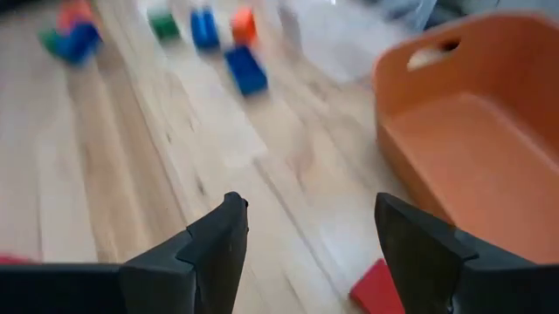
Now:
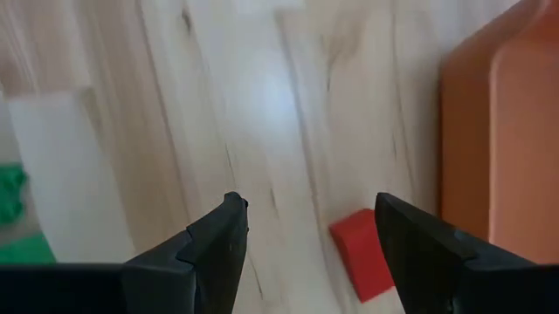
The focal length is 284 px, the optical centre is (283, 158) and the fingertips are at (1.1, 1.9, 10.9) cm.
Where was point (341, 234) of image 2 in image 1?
[357, 292]
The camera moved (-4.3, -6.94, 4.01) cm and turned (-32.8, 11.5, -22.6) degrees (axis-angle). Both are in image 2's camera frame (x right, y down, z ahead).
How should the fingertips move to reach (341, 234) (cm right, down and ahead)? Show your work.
In image 1: (357, 292)
Lens distortion: small
Corrected for the turn = (357, 292) rotated by (32.8, -11.5, 22.6) degrees = (274, 128)
Disparity in y = 128 - 234 = -106 px
Pixels from centre = 128 - 158 = -30 px
Depth = (focal length * move down - pixels from centre * move ahead) / disparity = (284 * (-6.94) - (-30) * 4.01) / (-106) = (-1970.96 - (-120.3)) / (-106) = -1850.66 / (-106) = 17.5 cm
Right of the camera = (x - centre x) * depth / focal length = (341 - 283) * 17.5 / 284 = 3.6 cm
Down from the camera = (y - centre y) * depth / focal length = (234 - 158) * 17.5 / 284 = 4.7 cm
Offset = (right, down, depth) - fingertips = (3.6, 4.7, 17.5) - (1.1, 1.9, 10.9) = (2.5, 2.8, 6.6) cm
Would closing now pinch that exact spot? no
